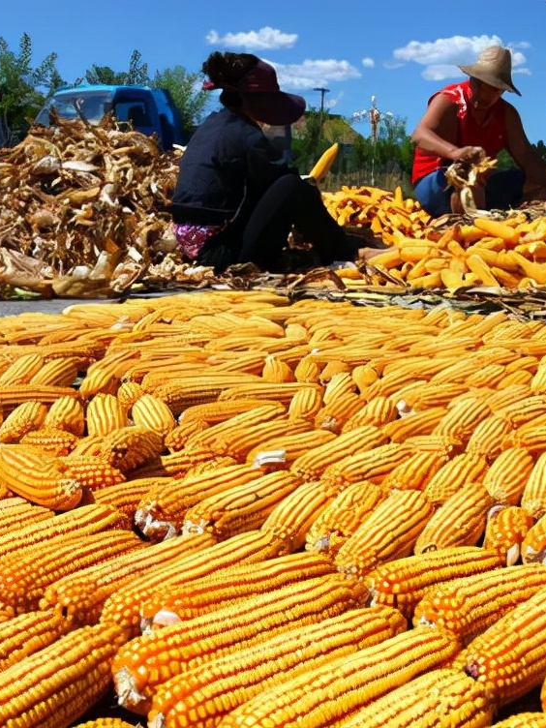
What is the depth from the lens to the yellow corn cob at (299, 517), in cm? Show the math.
Edge pixels: (332, 486), (284, 553)
Actual size across the view ≈ 7.6 cm
Size in pixels = sqrt((332 - 284)^2 + (553 - 486)^2) = 82 px
Focal length ≈ 830 px
Depth = focal length * actual size / size in pixels = 830 * 7.6 / 82 = 76.9 cm
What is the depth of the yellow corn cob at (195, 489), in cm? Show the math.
Edge pixels: (145, 536), (248, 465)
Actual size across the view ≈ 11.6 cm
Size in pixels = sqrt((248 - 145)^2 + (536 - 465)^2) = 125 px
Depth = focal length * actual size / size in pixels = 830 * 11.6 / 125 = 77.0 cm
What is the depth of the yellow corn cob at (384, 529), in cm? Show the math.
Edge pixels: (423, 492), (351, 575)
Actual size across the view ≈ 9.6 cm
Size in pixels = sqrt((423 - 351)^2 + (575 - 492)^2) = 110 px
Depth = focal length * actual size / size in pixels = 830 * 9.6 / 110 = 72.4 cm
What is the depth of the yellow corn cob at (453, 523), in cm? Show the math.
Edge pixels: (475, 483), (420, 554)
Actual size across the view ≈ 8.2 cm
Size in pixels = sqrt((475 - 420)^2 + (554 - 483)^2) = 90 px
Depth = focal length * actual size / size in pixels = 830 * 8.2 / 90 = 75.6 cm
